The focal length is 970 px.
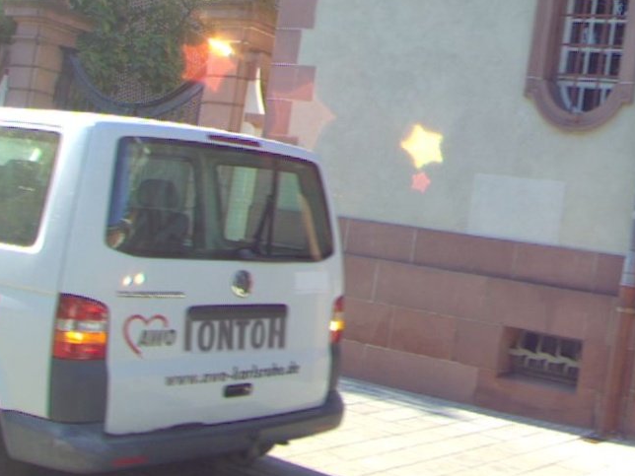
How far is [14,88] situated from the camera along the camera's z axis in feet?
53.2

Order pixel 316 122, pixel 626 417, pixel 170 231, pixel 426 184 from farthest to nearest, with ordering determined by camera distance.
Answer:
pixel 316 122, pixel 426 184, pixel 626 417, pixel 170 231

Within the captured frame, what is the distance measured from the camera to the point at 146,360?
495 cm

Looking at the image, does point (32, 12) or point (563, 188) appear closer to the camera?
point (563, 188)

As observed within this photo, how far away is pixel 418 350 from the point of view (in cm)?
916

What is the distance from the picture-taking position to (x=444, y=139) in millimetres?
9247

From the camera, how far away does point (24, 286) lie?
16.3 ft

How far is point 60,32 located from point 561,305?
34.4 ft

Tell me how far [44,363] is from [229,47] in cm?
891

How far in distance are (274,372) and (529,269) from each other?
3790 mm

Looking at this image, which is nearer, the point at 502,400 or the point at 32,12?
the point at 502,400

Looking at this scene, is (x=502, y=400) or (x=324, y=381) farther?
(x=502, y=400)

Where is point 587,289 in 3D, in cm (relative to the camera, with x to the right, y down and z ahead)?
(232, 42, 817)

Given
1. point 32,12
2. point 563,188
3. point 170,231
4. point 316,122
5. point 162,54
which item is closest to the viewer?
point 170,231

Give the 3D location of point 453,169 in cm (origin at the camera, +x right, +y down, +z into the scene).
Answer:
(128, -63, 916)

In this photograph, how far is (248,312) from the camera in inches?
210

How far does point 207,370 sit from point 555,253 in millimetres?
4187

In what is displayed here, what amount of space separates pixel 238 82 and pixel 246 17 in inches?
31.4

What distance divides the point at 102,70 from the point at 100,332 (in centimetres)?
1414

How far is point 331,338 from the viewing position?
5790 millimetres

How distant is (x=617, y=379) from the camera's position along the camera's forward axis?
7719 mm

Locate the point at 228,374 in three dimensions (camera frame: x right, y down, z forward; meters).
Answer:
(-0.43, 0.68, 5.20)

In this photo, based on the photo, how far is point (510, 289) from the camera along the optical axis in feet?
28.2
